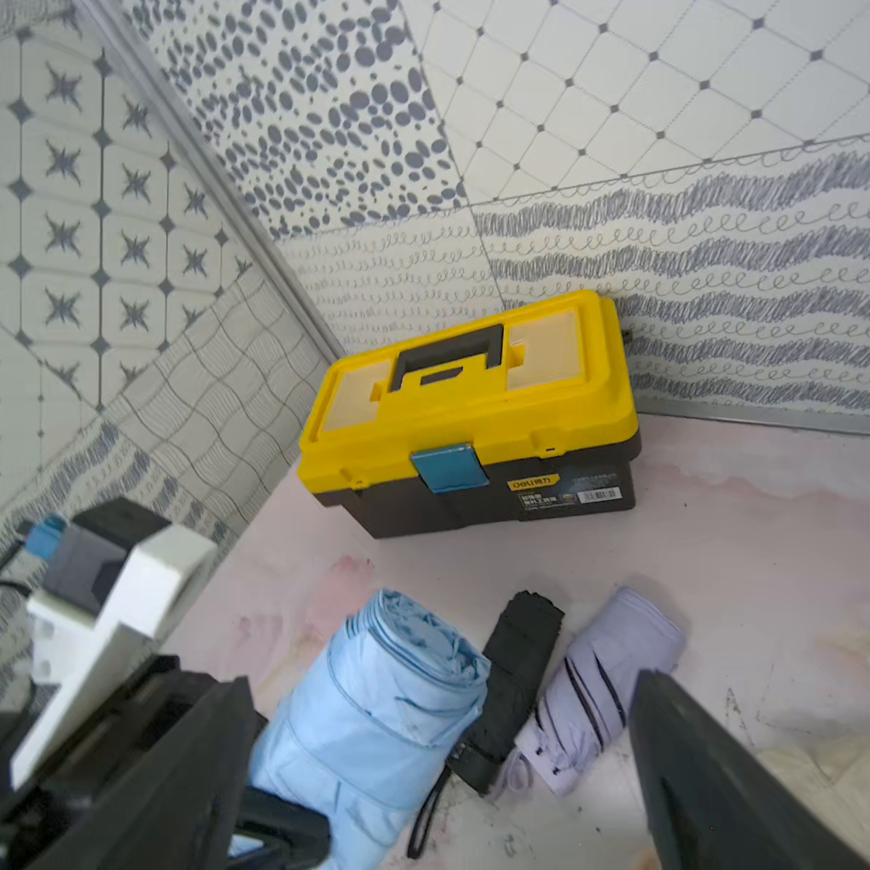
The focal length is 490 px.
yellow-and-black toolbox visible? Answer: Yep.
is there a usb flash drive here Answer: Nope.
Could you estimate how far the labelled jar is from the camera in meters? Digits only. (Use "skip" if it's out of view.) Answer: skip
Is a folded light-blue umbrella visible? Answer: Yep.
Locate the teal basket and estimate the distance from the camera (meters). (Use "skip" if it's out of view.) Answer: skip
